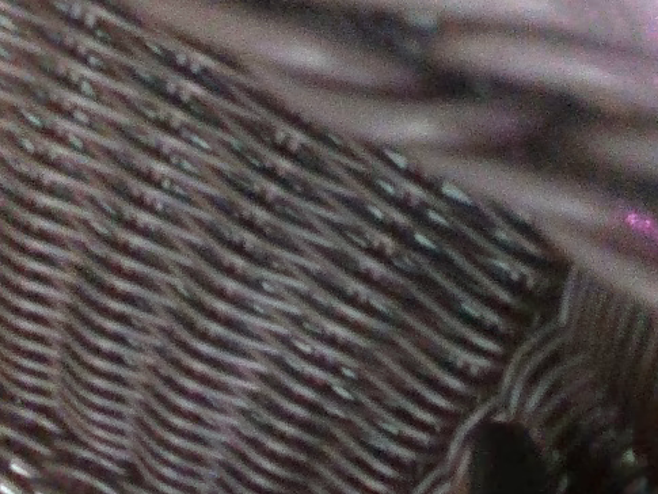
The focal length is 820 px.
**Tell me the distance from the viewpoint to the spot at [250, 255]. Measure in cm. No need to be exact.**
18

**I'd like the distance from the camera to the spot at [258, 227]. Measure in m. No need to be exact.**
0.18

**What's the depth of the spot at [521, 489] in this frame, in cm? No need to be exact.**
10

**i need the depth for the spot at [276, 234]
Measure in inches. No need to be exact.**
7

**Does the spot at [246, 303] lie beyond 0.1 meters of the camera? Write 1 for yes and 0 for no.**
1

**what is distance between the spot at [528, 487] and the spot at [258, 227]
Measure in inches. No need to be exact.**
4

